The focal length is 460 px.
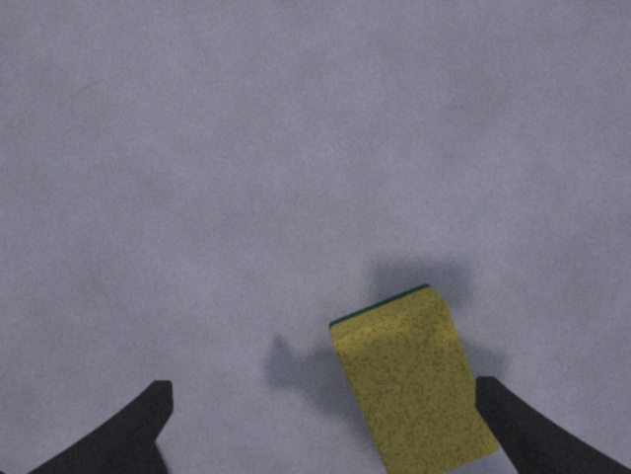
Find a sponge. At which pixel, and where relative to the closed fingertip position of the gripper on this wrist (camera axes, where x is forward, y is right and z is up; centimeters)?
(412,383), offset (11.0, 5.0, -3.2)

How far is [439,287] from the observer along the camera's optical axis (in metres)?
0.274

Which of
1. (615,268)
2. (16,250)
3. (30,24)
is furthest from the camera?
(615,268)

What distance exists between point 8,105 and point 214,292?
147mm

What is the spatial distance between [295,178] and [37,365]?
18.6 centimetres

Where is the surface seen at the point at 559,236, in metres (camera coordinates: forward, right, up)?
(0.272, 0.144, 0.000)

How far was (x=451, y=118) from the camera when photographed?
0.842 feet

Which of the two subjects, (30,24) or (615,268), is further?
(615,268)

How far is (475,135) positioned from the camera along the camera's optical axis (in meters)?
0.259

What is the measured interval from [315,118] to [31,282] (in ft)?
0.606

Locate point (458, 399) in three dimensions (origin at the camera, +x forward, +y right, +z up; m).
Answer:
(0.254, 0.079, -0.089)

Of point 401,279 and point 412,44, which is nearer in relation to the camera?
point 412,44

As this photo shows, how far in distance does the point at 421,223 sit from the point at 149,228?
0.155 m

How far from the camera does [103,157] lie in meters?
0.251

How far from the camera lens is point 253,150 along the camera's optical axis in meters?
0.254

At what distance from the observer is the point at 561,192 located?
26.7cm

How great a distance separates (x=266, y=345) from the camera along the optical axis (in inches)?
10.82

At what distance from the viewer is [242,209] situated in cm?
26.0
